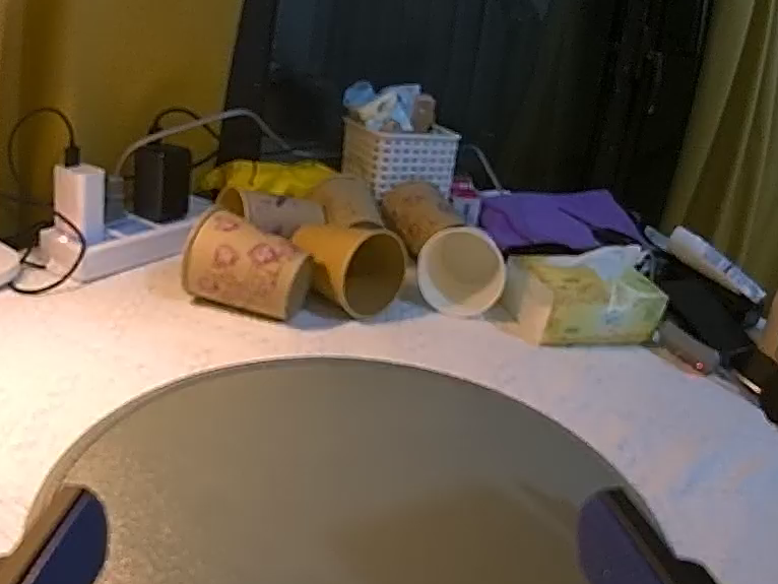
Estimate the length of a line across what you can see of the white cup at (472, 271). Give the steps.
Real span ≈ 7.3 cm
Endpoints: (415, 271), (506, 271)
Span in the image = 506 - 415 = 91 px
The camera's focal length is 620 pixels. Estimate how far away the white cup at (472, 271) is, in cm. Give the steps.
Distance = focal length × real span / span in the image = 620 × 7.3 / 91 = 49.7 cm
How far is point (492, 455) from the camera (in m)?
0.341
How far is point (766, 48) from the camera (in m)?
0.878
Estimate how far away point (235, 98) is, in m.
0.626
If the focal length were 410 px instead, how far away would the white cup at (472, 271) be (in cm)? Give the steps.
Distance = focal length × real span / span in the image = 410 × 7.3 / 91 = 32.9 cm
